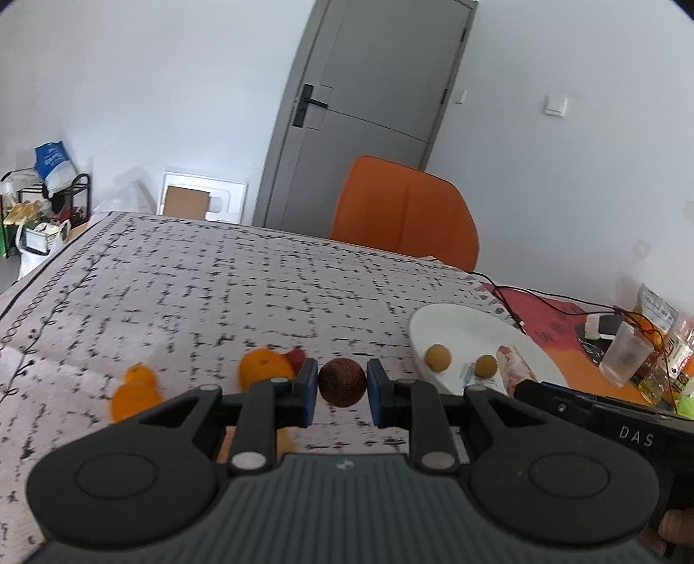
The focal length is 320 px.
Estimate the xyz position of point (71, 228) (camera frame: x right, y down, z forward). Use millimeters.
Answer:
(-1398, -313, 1189)

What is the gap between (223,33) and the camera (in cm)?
113.2

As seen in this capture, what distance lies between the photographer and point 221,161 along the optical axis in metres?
1.490

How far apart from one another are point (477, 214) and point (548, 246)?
16.96 inches

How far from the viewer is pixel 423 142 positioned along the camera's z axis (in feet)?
5.509

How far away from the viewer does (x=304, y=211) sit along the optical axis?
5.685ft

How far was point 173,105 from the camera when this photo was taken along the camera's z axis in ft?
4.143

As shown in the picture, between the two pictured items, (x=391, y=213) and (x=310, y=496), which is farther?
(x=391, y=213)

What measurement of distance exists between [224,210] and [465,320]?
152.3 cm

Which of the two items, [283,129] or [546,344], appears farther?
[283,129]

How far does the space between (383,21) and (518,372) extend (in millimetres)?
1822

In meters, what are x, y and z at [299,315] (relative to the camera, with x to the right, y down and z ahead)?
(-0.046, 0.026, 0.331)

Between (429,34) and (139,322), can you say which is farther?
(429,34)

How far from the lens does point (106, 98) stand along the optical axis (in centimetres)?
110.9

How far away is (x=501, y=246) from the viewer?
3.811 feet

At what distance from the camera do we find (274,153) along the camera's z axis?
153.0 cm

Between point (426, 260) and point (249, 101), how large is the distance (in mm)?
1319

